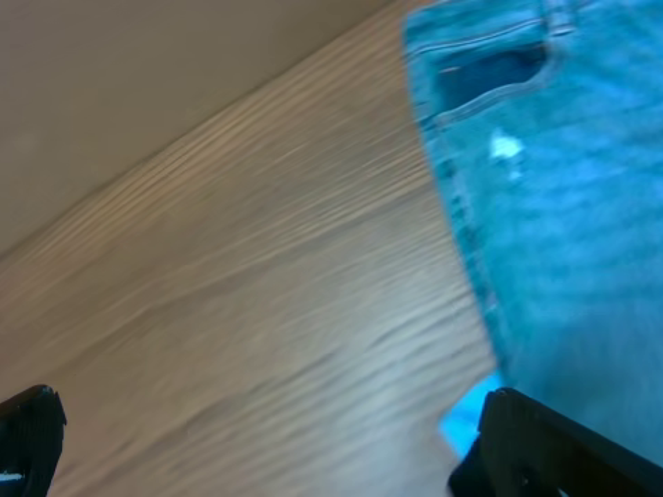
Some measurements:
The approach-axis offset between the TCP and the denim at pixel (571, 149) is 8.6 in.
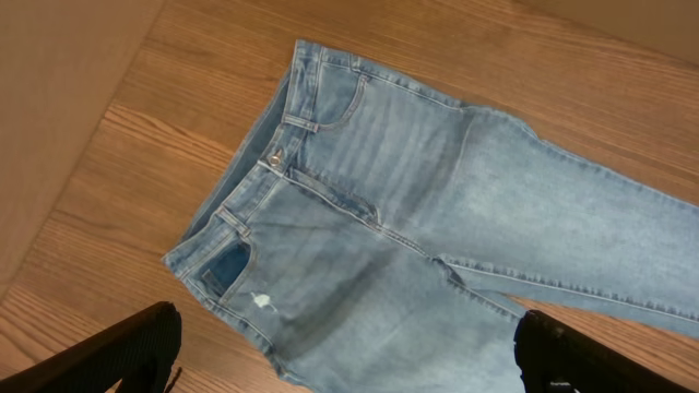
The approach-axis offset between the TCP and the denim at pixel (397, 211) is 14.2 in.
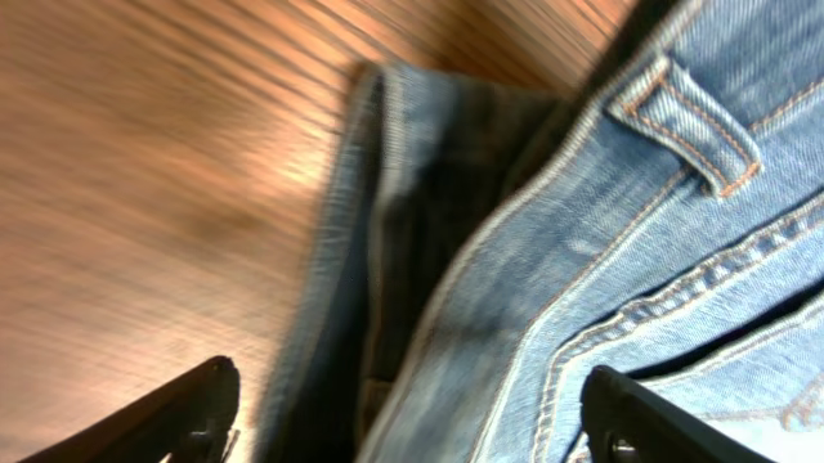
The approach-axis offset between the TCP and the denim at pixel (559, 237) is 0.8 in.
